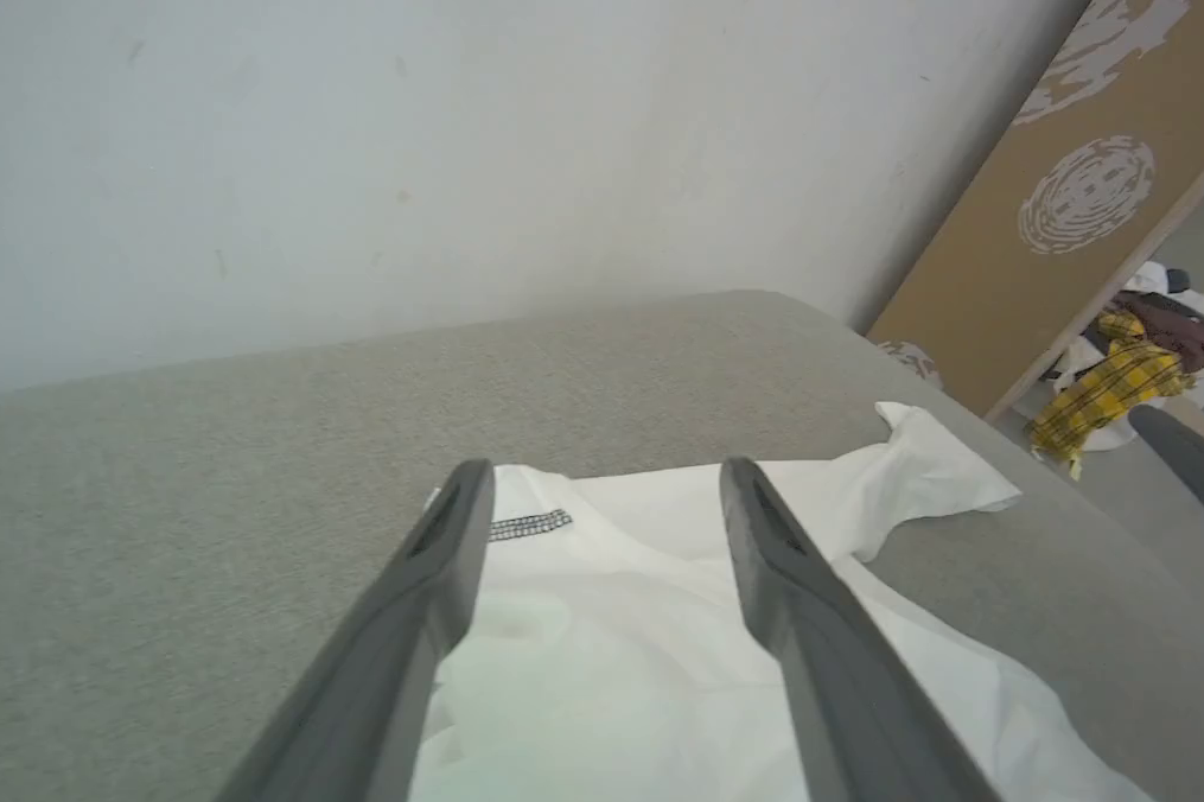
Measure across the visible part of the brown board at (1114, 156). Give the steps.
Physical size ~ 21.9 cm
Opposite edges: (1034, 90), (1175, 207)
Apparent size = sqrt((1175 - 1034)**2 + (207 - 90)**2) = 183 px
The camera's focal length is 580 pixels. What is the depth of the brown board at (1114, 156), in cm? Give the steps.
Distance = focal length * physical size / apparent size = 580 * 21.9 / 183 = 69.4 cm
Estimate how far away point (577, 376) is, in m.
0.383
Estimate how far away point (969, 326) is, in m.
0.863
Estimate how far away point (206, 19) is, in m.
0.303
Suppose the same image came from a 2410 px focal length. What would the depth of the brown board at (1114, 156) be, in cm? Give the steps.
Distance = focal length * physical size / apparent size = 2410 * 21.9 / 183 = 288.4 cm
